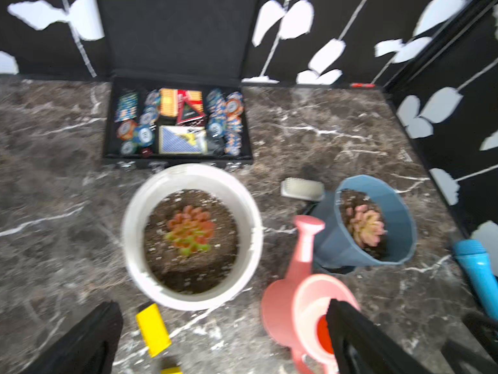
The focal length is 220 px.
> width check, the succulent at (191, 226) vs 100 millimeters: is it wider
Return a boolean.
False
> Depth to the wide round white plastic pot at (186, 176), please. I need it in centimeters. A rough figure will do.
Somewhere near 30 centimeters.
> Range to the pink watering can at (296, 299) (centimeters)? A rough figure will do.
That's 27 centimeters.
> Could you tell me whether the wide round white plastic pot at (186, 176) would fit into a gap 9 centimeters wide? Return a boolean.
False
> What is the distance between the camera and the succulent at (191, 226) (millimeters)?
Depth: 287 millimeters.
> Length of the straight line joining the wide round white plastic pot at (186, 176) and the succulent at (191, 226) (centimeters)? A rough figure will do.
Roughly 6 centimeters.
